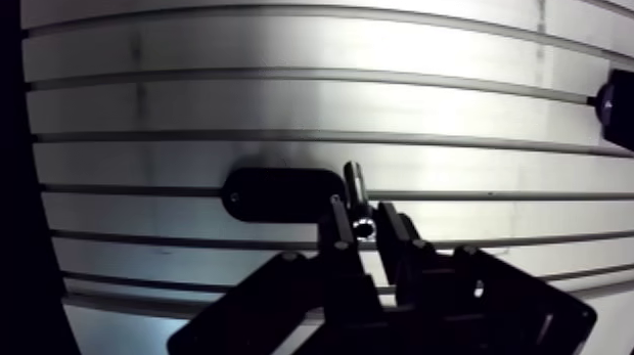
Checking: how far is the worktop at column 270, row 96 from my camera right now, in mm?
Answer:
~301 millimeters
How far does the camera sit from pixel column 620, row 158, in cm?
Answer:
~33.8 centimeters
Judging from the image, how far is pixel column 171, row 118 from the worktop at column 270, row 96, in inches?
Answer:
~3.3 inches
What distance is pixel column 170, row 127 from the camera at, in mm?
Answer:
~304 millimeters
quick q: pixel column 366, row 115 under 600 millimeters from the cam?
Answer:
yep
